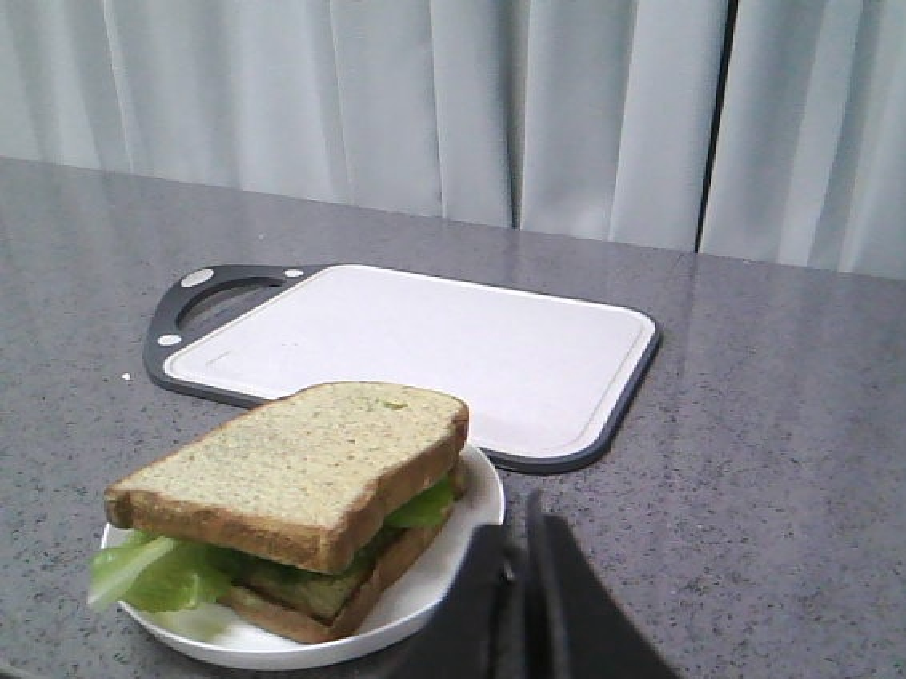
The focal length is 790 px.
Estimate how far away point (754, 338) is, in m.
0.613
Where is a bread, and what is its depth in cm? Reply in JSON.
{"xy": [293, 484], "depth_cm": 31.7}
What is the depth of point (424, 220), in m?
0.870
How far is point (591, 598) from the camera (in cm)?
8.9
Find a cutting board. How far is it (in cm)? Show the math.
Location: (546, 369)
Endpoints: (153, 319), (630, 398)
Span in pixels = √((630 - 153)² + (398 - 319)²) = 483 px
True span ≈ 35.6 cm
Depth = focal length · true span / span in pixels = 790 · 35.6 / 483 = 58.2 cm
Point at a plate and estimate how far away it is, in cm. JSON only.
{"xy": [212, 633], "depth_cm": 32.8}
